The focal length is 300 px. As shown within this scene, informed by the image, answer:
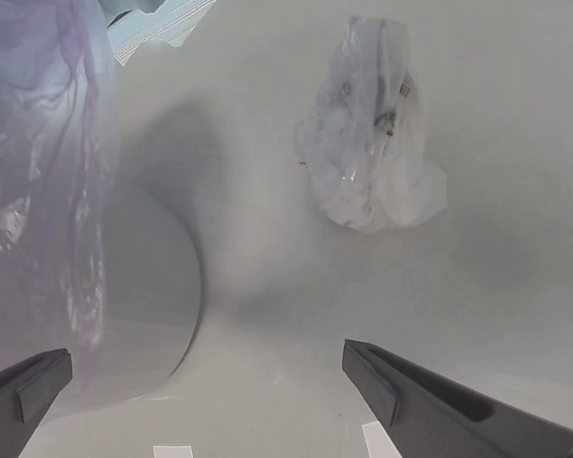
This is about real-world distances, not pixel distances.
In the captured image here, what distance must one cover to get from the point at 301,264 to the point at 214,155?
131 millimetres

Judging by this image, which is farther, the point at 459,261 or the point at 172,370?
the point at 172,370

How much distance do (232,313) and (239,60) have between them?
249mm

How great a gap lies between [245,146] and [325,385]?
189 mm

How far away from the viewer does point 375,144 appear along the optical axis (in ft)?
0.496

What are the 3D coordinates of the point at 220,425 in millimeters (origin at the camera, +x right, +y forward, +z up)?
(-36, 170, -127)

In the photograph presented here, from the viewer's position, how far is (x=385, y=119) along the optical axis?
0.142 metres

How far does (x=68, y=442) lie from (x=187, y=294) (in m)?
0.193

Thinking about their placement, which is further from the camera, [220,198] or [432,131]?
[220,198]

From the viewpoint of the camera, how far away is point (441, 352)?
15.1 centimetres

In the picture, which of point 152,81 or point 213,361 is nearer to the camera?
point 213,361

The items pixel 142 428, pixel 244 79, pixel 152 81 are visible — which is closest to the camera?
pixel 142 428

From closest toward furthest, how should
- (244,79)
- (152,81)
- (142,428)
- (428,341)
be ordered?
(428,341)
(142,428)
(244,79)
(152,81)

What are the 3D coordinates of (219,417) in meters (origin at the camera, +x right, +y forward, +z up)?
(-0.037, 0.171, -0.123)

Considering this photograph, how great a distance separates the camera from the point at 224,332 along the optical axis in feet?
0.636

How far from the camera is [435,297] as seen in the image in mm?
163

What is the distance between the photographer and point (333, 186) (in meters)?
0.181

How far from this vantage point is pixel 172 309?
0.182 meters

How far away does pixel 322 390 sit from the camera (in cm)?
16.1

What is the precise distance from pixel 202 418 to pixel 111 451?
9.6cm

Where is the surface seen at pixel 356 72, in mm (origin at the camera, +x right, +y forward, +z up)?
(40, 147, 80)

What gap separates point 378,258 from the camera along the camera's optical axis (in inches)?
7.09

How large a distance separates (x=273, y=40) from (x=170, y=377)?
1.067 ft
